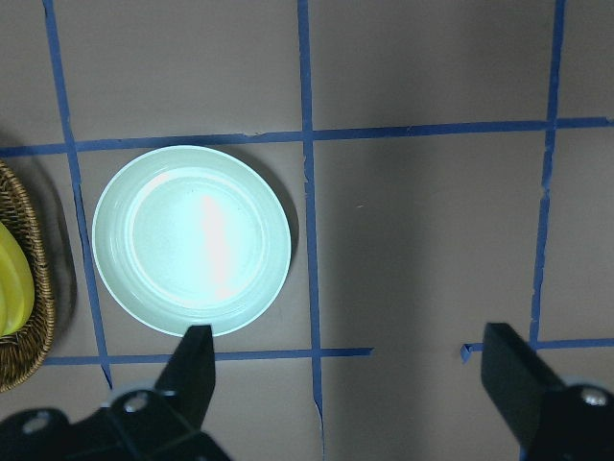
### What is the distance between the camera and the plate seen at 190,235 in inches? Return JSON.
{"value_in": 18.1}

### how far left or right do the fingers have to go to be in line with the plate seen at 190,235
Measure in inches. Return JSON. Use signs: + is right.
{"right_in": -5.7}

